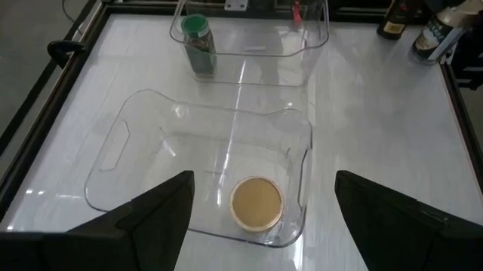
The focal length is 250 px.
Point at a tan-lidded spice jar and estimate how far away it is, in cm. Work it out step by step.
Location: (256, 202)
Edges: (256, 176), (256, 232)
Apparent size = 232 - 176 = 56 px
Real size ≈ 5.8 cm
Distance from the camera = focal length · real size / apparent size = 250 · 5.8 / 56 = 25.9 cm
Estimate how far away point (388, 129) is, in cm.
41.7
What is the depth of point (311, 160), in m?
0.396
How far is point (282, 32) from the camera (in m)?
0.533
